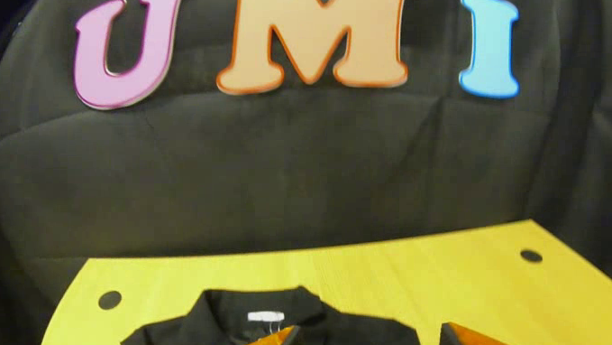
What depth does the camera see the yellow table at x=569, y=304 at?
About 10.7 in from the camera.
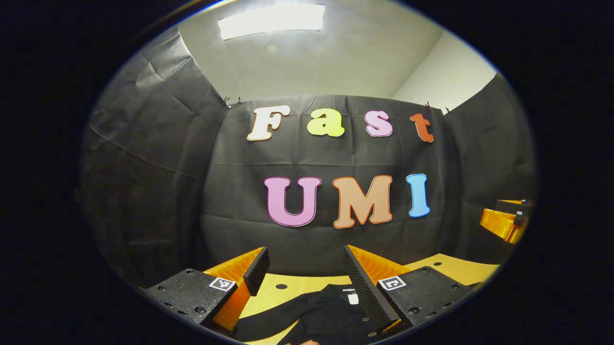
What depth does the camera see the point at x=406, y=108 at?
About 31.8 in from the camera.
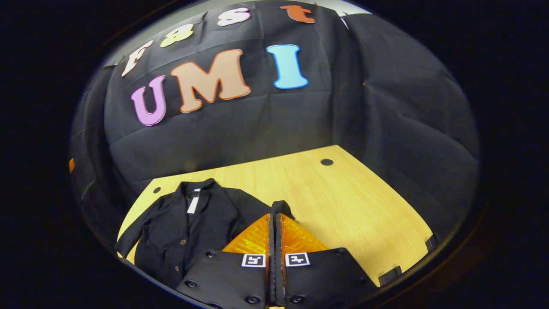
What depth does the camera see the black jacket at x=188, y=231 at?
About 13.0 in from the camera.
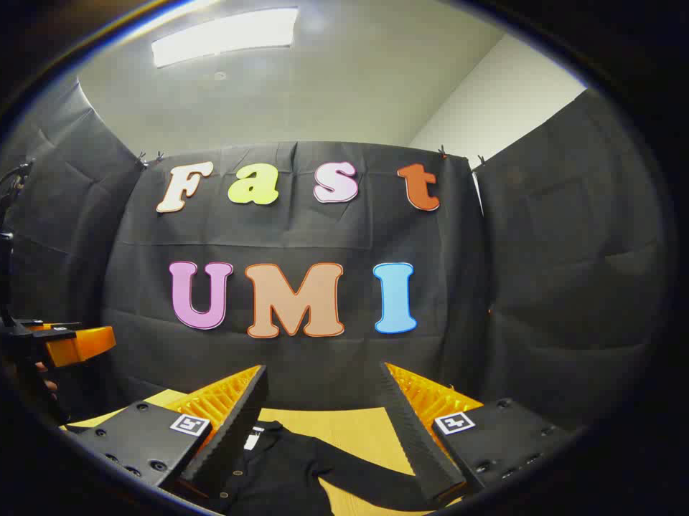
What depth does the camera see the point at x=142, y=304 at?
About 28.4 in from the camera.
